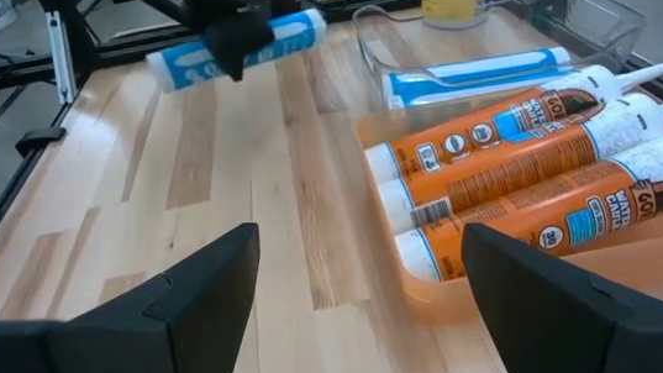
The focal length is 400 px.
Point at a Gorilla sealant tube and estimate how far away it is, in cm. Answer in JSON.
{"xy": [657, 177], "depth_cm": 25.3}
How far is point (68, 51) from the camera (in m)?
0.658
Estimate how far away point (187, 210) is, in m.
0.408
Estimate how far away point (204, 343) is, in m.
0.070
